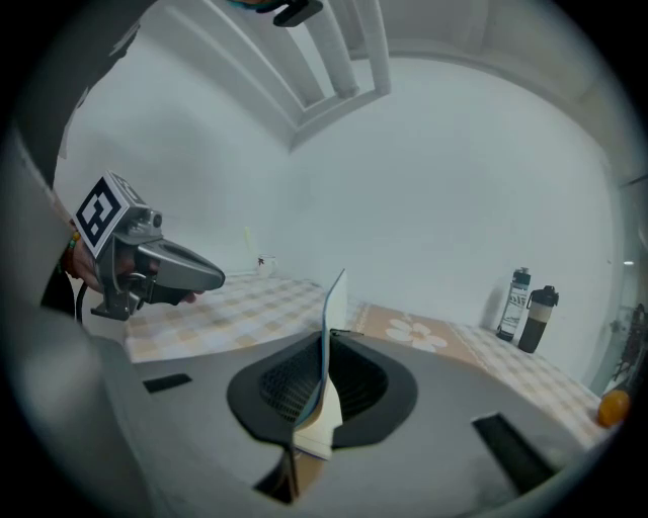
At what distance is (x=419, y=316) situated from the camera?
510 mm

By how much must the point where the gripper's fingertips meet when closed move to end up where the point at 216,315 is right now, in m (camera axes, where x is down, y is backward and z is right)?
(0.072, -0.166, -0.225)

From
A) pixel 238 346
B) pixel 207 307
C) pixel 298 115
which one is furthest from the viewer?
pixel 298 115

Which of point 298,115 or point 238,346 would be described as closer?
point 238,346

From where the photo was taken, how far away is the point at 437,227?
0.51 metres

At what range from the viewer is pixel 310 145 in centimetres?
72.5

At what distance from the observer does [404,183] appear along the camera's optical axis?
1.820 ft

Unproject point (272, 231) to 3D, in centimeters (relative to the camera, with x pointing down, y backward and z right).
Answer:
(-13.6, -78.1, -27.9)

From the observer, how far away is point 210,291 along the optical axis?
36.3 centimetres

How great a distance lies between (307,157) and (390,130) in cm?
44.2

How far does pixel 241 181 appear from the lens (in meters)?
0.56

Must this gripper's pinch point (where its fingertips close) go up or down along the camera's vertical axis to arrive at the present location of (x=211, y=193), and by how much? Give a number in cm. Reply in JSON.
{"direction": "up", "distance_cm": 28.2}

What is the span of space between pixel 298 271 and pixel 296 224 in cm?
23.2

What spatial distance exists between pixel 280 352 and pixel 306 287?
1.820ft

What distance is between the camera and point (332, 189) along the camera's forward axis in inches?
26.34

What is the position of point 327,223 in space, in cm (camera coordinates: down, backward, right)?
(-15.0, -67.2, 1.0)

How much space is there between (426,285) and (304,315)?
46.7cm

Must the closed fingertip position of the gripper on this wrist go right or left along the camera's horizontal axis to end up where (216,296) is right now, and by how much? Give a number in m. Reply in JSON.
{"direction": "left", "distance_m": 0.284}

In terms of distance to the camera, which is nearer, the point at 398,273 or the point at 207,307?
the point at 207,307

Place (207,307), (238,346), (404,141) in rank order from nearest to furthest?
(238,346)
(207,307)
(404,141)

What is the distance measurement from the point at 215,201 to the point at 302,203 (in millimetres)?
389

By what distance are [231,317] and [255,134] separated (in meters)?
0.75

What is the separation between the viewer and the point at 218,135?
1.327 ft

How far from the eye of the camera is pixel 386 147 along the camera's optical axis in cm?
58.1

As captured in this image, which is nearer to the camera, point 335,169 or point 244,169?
point 244,169

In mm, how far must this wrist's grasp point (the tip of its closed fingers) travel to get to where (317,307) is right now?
363

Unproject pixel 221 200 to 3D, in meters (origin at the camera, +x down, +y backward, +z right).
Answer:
(-0.215, -0.501, -0.400)
